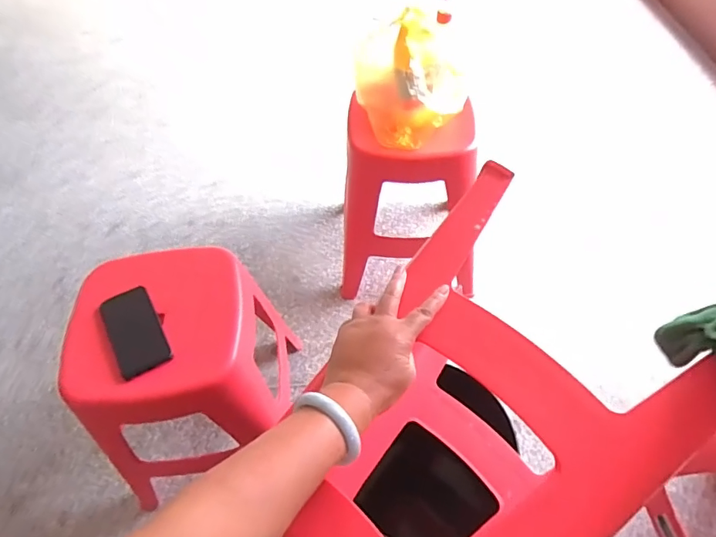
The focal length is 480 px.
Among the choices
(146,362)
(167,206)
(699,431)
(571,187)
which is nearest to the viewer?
(699,431)

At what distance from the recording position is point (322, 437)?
399 millimetres

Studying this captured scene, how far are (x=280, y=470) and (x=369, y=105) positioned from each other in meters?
0.765

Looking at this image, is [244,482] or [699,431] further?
[699,431]

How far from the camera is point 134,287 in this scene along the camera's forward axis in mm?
809

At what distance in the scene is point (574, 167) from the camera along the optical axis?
194.7 centimetres

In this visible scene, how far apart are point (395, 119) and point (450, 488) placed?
2.969 ft

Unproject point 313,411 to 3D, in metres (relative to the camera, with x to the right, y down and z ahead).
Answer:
(-0.039, 0.125, 0.420)

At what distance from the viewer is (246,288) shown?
2.779ft

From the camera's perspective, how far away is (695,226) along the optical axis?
1641 mm

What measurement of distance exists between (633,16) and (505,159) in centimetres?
97.0

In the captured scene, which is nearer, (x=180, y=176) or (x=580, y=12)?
(x=180, y=176)

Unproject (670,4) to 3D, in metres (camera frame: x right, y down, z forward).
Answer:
(1.336, -1.128, 2.060)

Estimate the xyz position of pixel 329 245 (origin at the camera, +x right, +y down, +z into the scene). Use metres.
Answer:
(-0.084, -0.066, 1.406)

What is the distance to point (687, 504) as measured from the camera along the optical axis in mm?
993

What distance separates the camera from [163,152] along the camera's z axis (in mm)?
1578

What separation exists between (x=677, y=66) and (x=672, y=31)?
0.696ft

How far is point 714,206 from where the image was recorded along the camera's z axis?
5.358 ft

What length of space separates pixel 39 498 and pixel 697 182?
2160 millimetres

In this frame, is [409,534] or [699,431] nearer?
[699,431]

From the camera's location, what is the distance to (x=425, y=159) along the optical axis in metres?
1.001

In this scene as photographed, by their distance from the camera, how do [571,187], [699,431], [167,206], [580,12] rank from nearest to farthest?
[699,431], [167,206], [571,187], [580,12]

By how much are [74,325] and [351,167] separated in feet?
2.008
